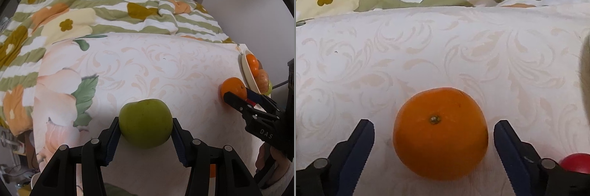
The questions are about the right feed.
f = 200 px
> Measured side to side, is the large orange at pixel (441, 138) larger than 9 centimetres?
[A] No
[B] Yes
A
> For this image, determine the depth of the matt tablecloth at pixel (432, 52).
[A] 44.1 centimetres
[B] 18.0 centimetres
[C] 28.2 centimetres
B
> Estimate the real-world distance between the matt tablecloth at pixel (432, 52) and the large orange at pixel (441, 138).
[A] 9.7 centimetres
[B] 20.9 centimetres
A
